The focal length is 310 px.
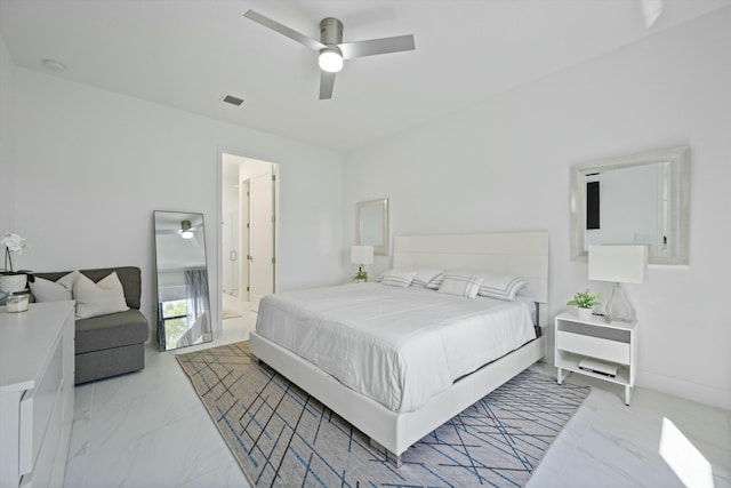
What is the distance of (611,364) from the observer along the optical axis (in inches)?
106

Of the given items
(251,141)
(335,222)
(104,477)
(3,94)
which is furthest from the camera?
(335,222)

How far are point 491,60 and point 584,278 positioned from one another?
86.4 inches

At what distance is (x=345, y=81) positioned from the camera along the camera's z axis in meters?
3.24

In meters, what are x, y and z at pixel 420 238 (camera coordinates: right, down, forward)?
(0.76, -0.08, 4.31)

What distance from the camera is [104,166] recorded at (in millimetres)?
3482

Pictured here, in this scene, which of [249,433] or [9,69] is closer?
[249,433]

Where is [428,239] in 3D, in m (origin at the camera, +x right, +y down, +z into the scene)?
(0.85, -0.06, 4.20)

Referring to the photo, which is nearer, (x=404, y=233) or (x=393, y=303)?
(x=393, y=303)

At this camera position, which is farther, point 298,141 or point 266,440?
point 298,141

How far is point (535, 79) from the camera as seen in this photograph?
3209mm

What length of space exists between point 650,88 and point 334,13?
264cm

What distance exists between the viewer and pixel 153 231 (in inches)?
149

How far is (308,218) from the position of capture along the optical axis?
5320 mm

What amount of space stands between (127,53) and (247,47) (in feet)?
3.60

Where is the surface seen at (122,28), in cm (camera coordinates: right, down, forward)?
(-189, -168, 244)

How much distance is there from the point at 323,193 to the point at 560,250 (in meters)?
3.72

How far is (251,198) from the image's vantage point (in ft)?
19.3

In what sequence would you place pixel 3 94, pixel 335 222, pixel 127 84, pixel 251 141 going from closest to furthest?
pixel 3 94 < pixel 127 84 < pixel 251 141 < pixel 335 222

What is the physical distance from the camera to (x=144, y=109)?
370 cm

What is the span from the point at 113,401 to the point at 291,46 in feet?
10.4

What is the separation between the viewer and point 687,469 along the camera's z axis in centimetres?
168

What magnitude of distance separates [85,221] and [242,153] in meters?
1.99
